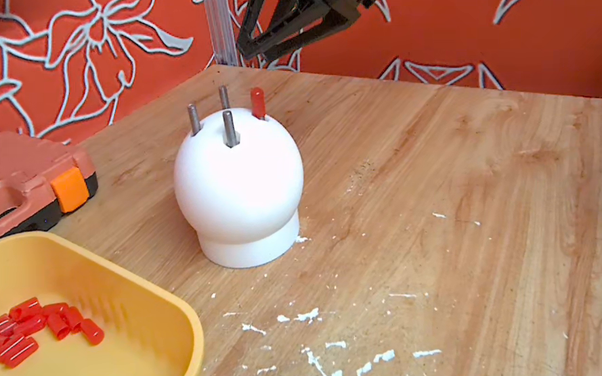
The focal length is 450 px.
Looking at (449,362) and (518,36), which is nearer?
(449,362)

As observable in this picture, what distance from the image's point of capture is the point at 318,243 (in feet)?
1.41

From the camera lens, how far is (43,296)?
39.5 centimetres

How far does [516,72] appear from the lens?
72.2 cm

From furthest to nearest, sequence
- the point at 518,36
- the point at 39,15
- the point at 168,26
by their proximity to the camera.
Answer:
the point at 168,26 → the point at 518,36 → the point at 39,15

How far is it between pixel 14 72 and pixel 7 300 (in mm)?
382

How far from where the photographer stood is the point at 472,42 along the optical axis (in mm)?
732

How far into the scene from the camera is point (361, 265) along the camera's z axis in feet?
1.32

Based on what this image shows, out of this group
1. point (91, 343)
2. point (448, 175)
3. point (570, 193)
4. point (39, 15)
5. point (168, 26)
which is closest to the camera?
point (91, 343)

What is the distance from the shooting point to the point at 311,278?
0.40 m

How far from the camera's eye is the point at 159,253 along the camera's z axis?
442mm

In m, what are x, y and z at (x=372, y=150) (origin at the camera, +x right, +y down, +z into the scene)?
(0.085, -0.044, 0.555)

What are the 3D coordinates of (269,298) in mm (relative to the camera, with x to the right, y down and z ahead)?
(-27, 84, 382)

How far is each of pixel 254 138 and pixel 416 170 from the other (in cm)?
21.6

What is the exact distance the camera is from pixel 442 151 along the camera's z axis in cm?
53.8

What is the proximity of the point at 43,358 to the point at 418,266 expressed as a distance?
1.016ft

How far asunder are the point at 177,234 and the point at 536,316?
0.32 metres

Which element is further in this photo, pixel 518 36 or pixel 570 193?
pixel 518 36

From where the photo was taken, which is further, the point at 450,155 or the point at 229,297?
the point at 450,155

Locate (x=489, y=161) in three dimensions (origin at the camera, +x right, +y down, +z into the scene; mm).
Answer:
(203, -29, 511)

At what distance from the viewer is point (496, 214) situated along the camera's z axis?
1.444 ft

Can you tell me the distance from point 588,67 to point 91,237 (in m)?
0.69

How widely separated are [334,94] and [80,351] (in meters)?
0.49
